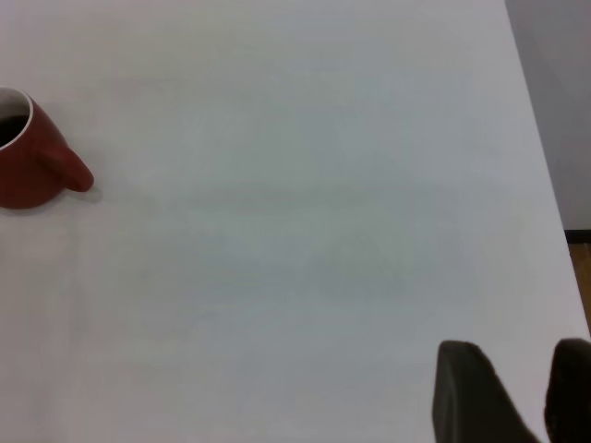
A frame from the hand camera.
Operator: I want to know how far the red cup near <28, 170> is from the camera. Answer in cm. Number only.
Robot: 49.2
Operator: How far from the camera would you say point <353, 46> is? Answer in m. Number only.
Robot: 0.664
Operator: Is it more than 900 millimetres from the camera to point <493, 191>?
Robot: No.
